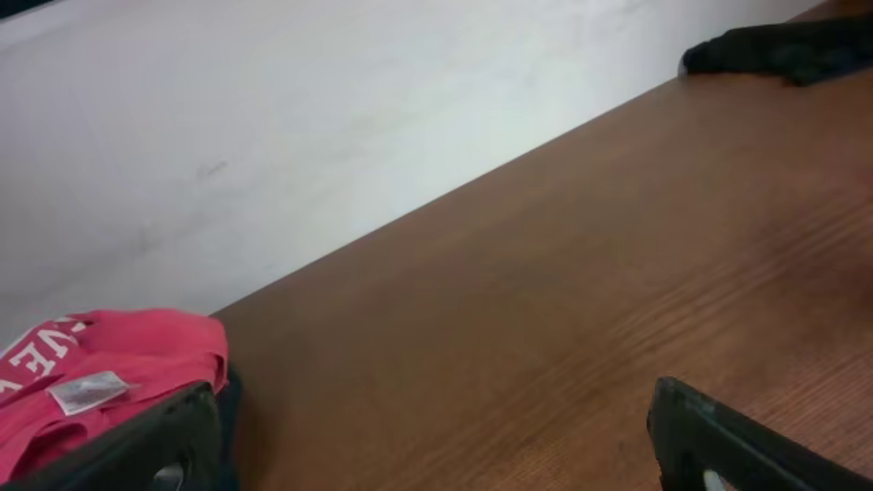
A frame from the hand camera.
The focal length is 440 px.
How far to the side of the end effector does the cloth at (161, 345) lie? Reply in plain English.
22.0 centimetres to the left, roughly.
Checking alignment with the white care label at (79, 394): does the arm go left or right? Reply in plain English.
Pretty sure it's left.
How far to go forward till I'm level with the white care label at (79, 394)? Reply in plain English.
12.6 centimetres in the pointing direction.
How far forward is the cloth at (161, 345), measured from the fingertips along where the gripper points? Reply in plain English.
20.9 centimetres.
